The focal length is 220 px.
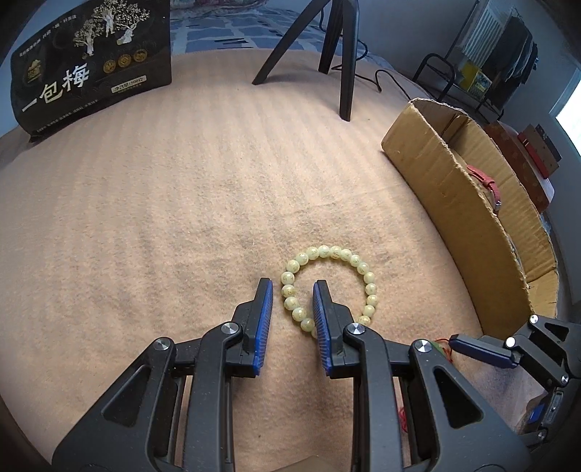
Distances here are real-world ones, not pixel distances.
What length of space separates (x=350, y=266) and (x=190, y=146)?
0.152 m

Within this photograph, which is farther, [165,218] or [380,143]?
[380,143]

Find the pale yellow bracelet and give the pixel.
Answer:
(328, 286)

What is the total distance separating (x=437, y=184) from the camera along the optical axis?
15.3cm

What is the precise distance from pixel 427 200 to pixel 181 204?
19.6 centimetres

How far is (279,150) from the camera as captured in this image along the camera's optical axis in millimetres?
176

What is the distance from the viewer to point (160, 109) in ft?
0.584

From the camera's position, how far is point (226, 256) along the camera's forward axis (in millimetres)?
126

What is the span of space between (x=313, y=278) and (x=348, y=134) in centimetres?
15.4

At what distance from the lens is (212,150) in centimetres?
16.2

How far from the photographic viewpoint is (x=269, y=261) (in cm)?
13.0

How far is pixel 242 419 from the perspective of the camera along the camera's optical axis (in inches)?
3.30

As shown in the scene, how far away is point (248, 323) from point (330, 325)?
0.033m

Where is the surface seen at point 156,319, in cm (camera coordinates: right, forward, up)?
(-7.4, 10.0, -5.0)

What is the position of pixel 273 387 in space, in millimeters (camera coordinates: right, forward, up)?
(-9, 96, -83)

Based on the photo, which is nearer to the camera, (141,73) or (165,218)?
(165,218)

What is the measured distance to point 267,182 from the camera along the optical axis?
157 mm

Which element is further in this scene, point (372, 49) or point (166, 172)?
point (372, 49)
